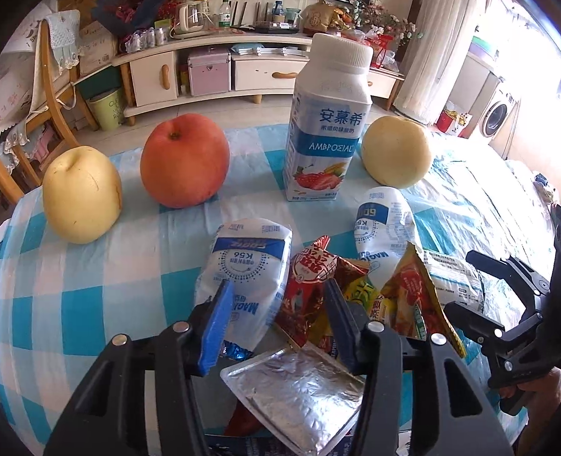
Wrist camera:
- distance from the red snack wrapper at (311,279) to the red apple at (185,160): 11.2 centimetres.
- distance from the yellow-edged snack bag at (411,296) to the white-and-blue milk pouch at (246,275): 9.1 centimetres.
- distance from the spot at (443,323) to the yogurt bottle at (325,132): 13.5 centimetres.
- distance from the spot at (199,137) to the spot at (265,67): 112.2 centimetres.
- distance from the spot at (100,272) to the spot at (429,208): 33.4 centimetres.
